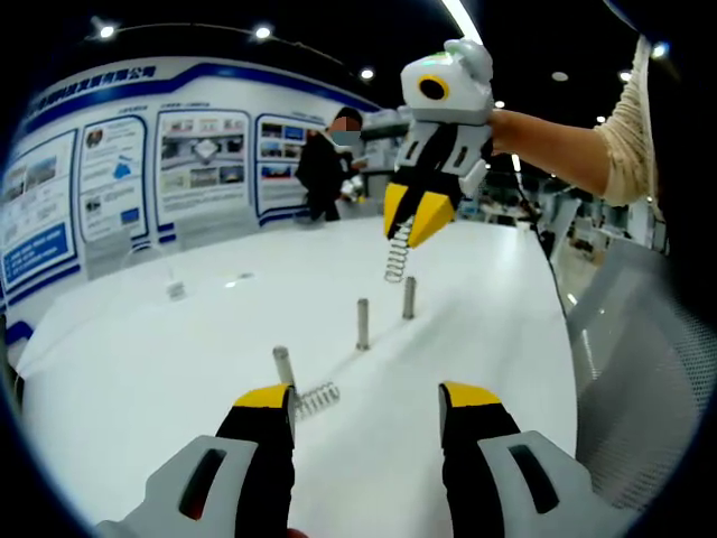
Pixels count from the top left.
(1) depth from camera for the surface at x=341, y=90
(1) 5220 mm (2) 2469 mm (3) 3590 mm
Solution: 2
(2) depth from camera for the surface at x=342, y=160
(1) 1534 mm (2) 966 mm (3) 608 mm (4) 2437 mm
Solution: 1
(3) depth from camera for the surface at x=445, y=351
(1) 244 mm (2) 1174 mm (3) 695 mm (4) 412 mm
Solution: 1
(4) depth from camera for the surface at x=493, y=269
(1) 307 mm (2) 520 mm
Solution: 2
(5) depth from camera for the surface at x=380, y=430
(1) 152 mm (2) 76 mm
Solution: 1
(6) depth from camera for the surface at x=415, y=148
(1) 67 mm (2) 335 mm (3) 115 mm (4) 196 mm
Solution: 4
